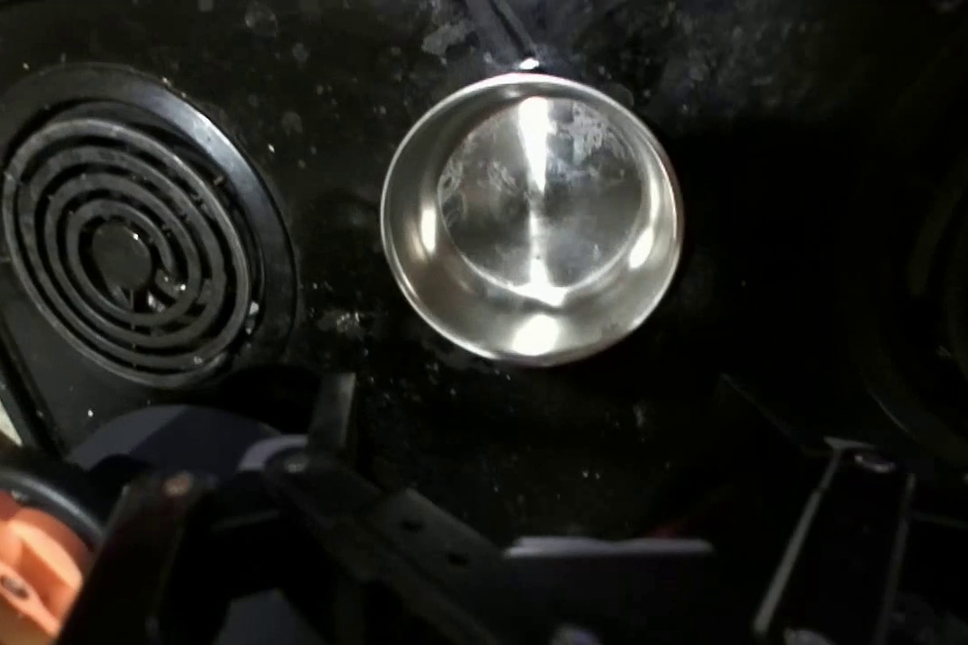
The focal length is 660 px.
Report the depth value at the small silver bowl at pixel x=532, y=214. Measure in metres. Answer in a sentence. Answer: From the viewpoint of this photo, the small silver bowl at pixel x=532, y=214 is 0.283 metres away.
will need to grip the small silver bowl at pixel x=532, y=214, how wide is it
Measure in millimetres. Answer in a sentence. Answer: To fit around the small silver bowl at pixel x=532, y=214, the fingers should spread 111 millimetres.
